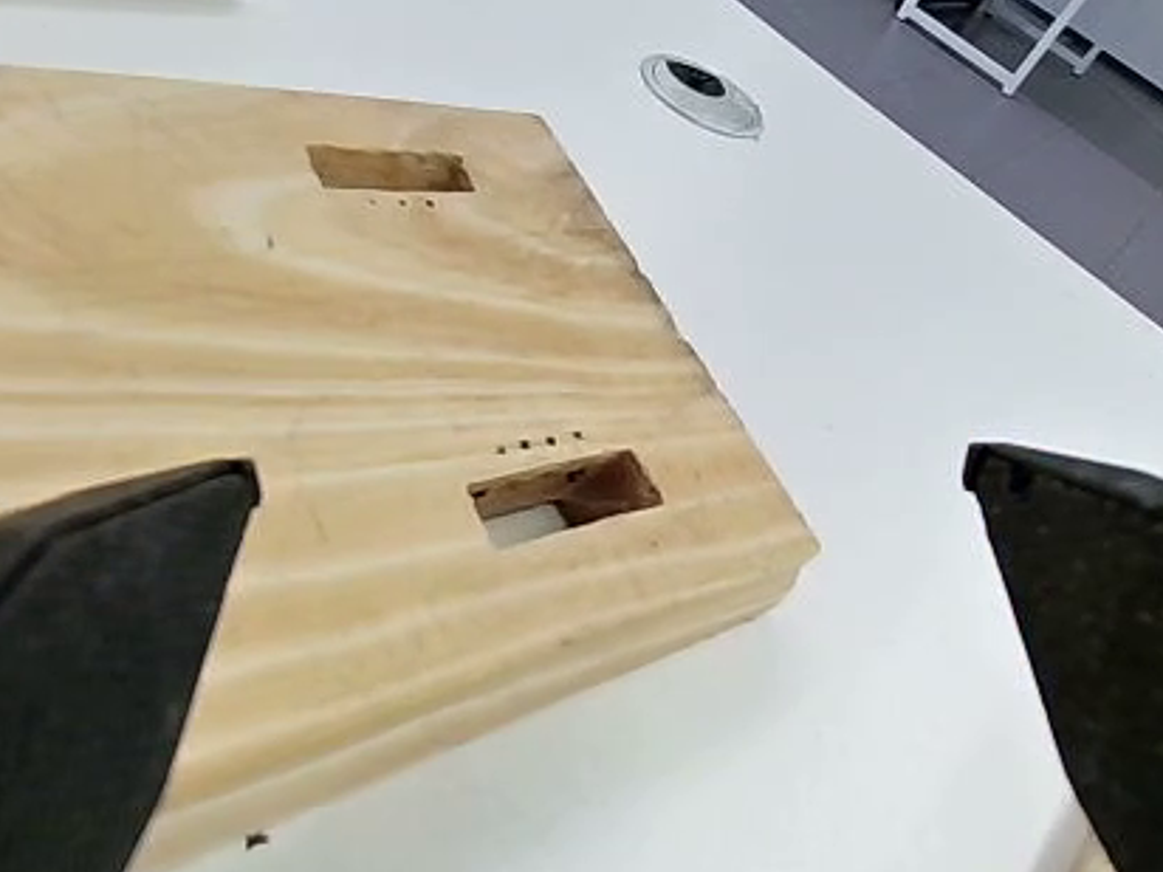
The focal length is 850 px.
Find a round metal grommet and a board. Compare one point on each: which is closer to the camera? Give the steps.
Round metal grommet: at (687, 86), depth ≈ 40.0 cm
Board: at (40, 283), depth ≈ 15.6 cm
Compare the depths: 15.6 < 40.0
Answer: board
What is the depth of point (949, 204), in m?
0.426
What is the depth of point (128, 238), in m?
0.170
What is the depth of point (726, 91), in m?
0.413
